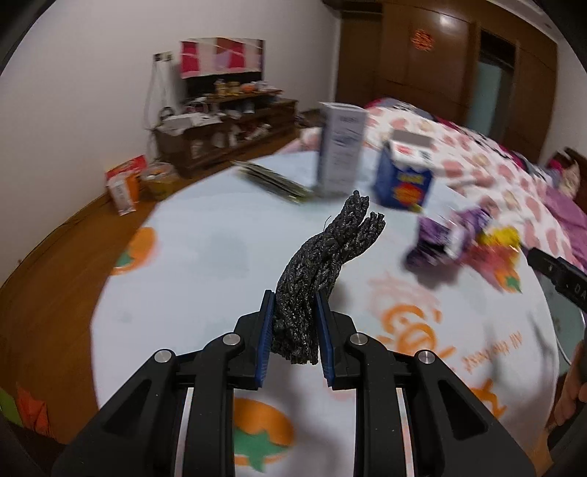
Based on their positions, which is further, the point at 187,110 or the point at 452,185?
the point at 187,110

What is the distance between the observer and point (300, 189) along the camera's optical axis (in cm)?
30.5

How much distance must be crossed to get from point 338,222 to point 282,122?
2398mm

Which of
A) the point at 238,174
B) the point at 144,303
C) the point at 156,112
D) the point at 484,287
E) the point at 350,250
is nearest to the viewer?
the point at 350,250

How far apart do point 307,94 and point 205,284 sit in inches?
142.86

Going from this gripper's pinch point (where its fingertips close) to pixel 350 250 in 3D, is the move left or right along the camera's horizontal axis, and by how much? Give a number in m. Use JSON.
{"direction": "right", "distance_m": 0.036}

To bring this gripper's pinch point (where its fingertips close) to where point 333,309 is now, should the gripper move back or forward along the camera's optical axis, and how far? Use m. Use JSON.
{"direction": "forward", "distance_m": 0.056}

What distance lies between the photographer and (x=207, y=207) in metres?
0.274

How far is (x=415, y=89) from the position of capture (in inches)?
88.93

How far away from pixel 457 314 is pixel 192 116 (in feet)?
5.632

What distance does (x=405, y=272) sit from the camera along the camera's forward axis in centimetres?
21.9

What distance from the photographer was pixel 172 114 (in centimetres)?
151.4

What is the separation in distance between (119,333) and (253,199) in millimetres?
226

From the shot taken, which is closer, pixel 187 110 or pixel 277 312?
pixel 277 312

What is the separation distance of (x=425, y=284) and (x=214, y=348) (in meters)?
0.216

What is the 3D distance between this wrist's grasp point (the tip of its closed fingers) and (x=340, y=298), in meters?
0.078

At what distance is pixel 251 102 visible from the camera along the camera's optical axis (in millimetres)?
1821

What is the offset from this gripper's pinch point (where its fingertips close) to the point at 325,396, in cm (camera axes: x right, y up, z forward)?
(2.3, -7.5, 0.2)

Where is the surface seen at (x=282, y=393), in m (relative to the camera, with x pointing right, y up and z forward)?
(-0.008, -0.107, 0.133)

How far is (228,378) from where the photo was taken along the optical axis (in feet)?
0.201

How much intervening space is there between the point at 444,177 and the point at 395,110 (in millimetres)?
627

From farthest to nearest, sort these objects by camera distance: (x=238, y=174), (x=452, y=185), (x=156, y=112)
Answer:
(x=156, y=112) → (x=452, y=185) → (x=238, y=174)

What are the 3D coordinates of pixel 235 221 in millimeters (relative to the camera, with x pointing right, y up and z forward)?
(-68, 23, 259)

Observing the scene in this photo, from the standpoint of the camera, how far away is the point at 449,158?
0.685m

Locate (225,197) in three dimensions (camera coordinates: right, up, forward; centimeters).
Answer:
(-9.2, 5.9, 29.2)

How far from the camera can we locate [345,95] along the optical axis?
3.362 m

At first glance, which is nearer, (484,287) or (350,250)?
(350,250)
